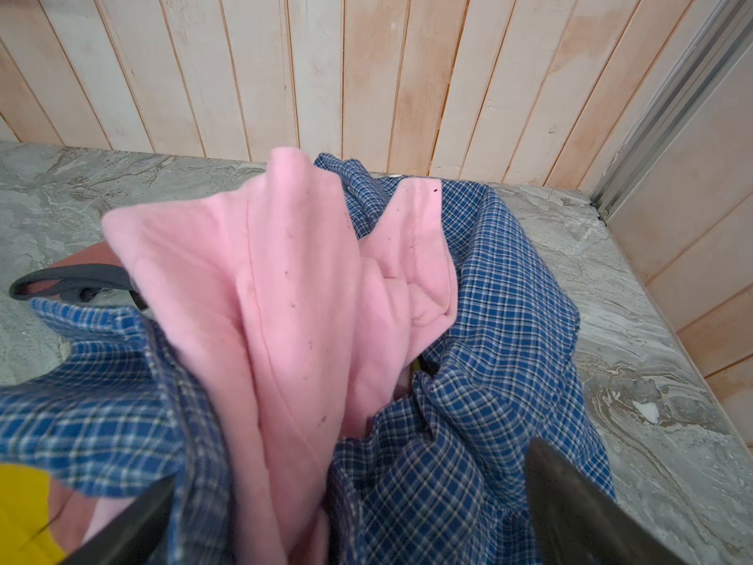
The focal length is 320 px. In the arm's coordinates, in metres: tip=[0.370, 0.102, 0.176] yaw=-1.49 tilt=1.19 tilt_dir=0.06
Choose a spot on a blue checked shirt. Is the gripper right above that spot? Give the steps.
Blue checked shirt: pixel (502, 318)
Going straight down, the gripper lands at: (355, 522)
Gap right in the picture ≈ 0.076 m
Gap up in the picture ≈ 0.074 m
Picture right, in the arm's axes = (cos(yaw), sin(yaw)) = (cos(-1.49), sin(-1.49)) = (0.081, -0.997)
Picture up, in the arm's axes = (-sin(yaw), cos(yaw)) = (0.997, 0.081)
Move = gap right × picture right + gap up × picture up = 0.076 × (0.081, -0.997) + 0.074 × (0.997, 0.081) = (0.080, -0.070) m
New position = tip + move = (0.370, 0.102) + (0.080, -0.070) = (0.450, 0.032) m
Length of the move = √(0.080² + (-0.070)²) = 0.106 m
Lined up (within 0.02 m)? 0.106 ≥ 0.02, so no
